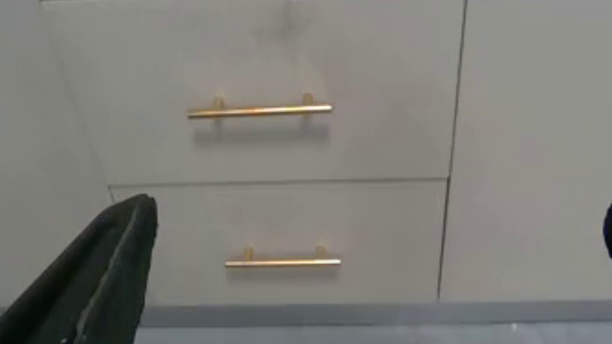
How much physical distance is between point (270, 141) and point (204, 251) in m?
0.217

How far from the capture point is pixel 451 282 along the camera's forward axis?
0.866 meters

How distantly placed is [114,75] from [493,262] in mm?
549

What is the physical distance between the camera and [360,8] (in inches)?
24.01

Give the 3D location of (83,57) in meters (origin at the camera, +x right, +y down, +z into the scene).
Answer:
(-0.230, -0.118, 0.656)

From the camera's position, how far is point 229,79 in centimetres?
66.4

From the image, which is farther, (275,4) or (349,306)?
(349,306)

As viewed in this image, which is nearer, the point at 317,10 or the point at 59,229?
the point at 317,10

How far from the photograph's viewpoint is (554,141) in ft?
2.295

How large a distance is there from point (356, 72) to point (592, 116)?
277mm

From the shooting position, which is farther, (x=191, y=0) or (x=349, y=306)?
(x=349, y=306)

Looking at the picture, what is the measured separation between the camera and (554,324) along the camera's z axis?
0.895m

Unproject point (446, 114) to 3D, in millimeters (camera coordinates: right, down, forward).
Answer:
(159, -65, 681)

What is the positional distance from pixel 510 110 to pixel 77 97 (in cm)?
48.0

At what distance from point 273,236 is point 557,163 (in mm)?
375

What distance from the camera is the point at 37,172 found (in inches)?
29.97

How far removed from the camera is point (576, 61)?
636 millimetres

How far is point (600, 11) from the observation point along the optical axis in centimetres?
60.3

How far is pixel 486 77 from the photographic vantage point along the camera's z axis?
65.2 cm

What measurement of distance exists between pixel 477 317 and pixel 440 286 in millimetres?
105

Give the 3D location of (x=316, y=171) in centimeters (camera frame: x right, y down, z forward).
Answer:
(1.4, 0.0, 73.9)
